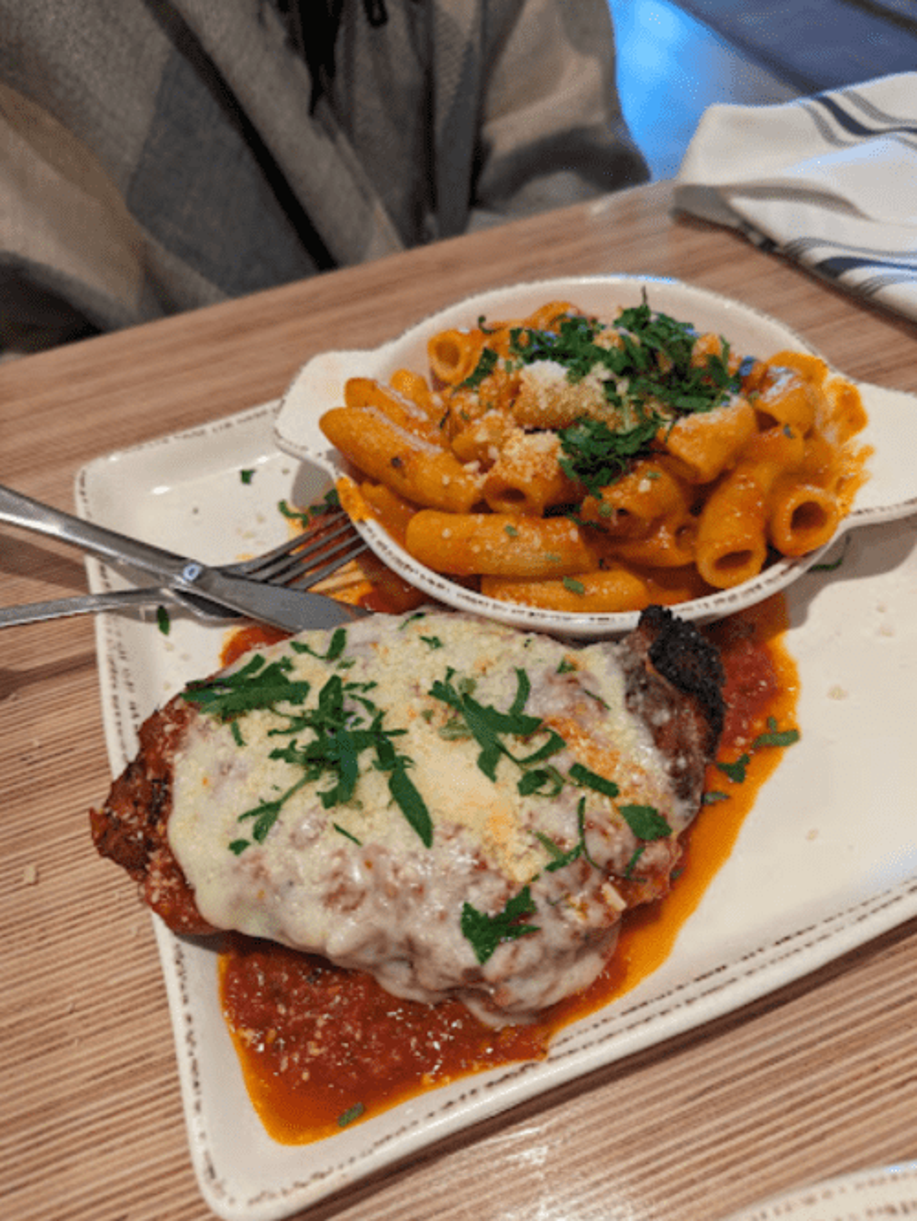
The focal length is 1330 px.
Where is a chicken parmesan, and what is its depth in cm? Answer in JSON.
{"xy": [428, 800], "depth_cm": 34.4}
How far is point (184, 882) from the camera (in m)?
0.355
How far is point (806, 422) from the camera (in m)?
0.416
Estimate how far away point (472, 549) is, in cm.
41.3
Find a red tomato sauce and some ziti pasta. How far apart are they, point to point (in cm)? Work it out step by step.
Red tomato sauce: at (424, 1047), depth ≈ 35.1 cm
Ziti pasta: at (600, 459), depth ≈ 40.8 cm
Difference in the image plane ≈ 17.0 cm
Depth difference = 40.8 − 35.1 = 5.7 cm
Distance = √(difference in the image plane² + depth difference²) = √(17.0² + 5.7²) = 17.9 cm
